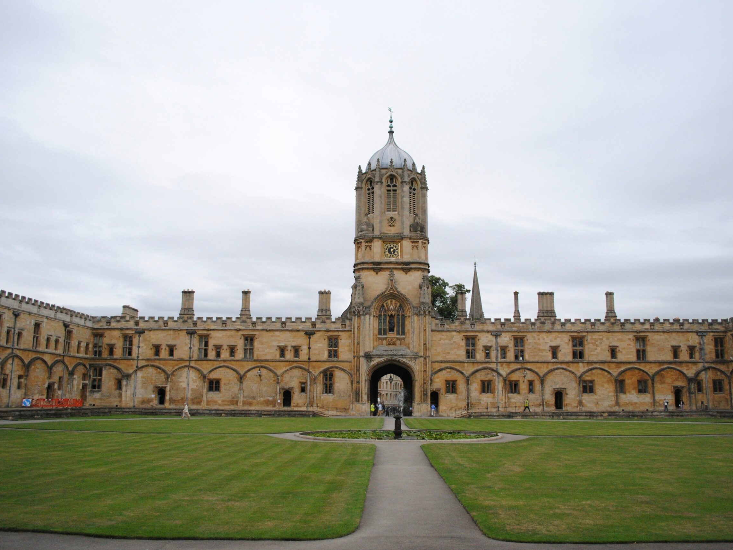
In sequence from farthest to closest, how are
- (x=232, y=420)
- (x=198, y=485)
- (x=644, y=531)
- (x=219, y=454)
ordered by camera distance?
1. (x=232, y=420)
2. (x=219, y=454)
3. (x=198, y=485)
4. (x=644, y=531)

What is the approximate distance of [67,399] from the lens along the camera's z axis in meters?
48.0

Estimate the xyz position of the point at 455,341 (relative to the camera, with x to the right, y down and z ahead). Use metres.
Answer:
(8.03, 5.99, 57.74)

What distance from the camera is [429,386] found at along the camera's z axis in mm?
55858

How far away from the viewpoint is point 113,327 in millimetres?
59406

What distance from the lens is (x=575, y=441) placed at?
81.5 ft

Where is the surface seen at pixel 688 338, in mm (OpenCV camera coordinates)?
(29118, 5691, 57981)

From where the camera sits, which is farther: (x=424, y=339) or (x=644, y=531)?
(x=424, y=339)

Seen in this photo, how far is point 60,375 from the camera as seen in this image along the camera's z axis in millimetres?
53802

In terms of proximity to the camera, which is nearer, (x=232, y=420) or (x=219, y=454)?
(x=219, y=454)

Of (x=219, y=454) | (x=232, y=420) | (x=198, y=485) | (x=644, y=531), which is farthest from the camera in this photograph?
(x=232, y=420)

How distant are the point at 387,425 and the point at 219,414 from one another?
15.3 meters

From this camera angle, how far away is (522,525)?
10.7 m

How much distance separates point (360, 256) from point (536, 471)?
145 feet

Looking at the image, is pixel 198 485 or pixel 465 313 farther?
pixel 465 313

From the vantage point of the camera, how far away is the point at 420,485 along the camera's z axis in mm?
14872

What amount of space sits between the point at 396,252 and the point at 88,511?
49.3 m

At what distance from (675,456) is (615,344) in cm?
4033

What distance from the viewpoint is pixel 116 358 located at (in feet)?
193

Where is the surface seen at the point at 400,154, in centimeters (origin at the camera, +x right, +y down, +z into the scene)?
(336, -1181, 6303)

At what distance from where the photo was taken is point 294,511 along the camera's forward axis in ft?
37.6

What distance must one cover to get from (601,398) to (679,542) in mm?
50490

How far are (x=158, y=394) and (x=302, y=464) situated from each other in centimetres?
4479
